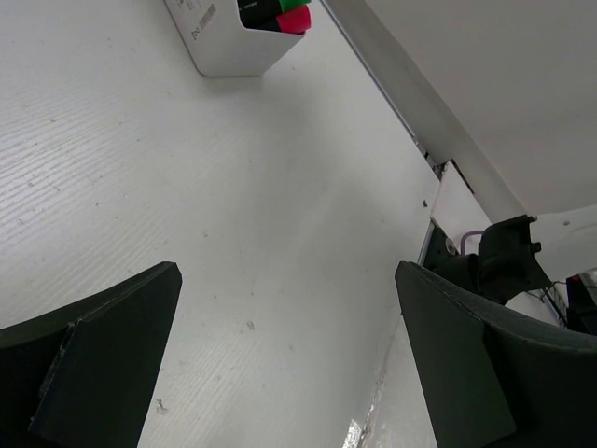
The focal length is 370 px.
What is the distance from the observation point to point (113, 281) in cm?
24.1

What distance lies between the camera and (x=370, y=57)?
657 millimetres

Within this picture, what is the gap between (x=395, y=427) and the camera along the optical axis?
0.378 metres

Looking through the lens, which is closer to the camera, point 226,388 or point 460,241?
point 226,388

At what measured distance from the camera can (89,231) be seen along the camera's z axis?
0.789 feet

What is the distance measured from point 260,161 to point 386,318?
231 millimetres

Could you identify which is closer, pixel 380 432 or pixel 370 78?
pixel 380 432

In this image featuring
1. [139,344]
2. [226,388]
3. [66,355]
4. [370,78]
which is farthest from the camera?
[370,78]

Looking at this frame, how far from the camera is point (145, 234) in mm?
266

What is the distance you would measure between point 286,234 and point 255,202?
4.5 centimetres

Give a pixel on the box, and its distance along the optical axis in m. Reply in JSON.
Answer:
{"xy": [229, 51], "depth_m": 0.328}

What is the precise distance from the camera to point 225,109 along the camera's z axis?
35.8 centimetres

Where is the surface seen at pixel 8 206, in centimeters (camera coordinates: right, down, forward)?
(-17.4, -1.3, 21.5)

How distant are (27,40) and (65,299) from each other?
18.2 centimetres

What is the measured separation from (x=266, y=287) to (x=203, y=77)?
8.31 inches

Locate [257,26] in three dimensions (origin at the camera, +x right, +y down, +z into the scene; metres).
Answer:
(-0.040, -0.190, 0.340)

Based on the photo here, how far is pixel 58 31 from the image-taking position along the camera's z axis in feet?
0.881

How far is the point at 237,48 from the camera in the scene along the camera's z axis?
1.074 feet

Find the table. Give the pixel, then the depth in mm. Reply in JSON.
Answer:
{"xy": [187, 233], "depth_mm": 288}
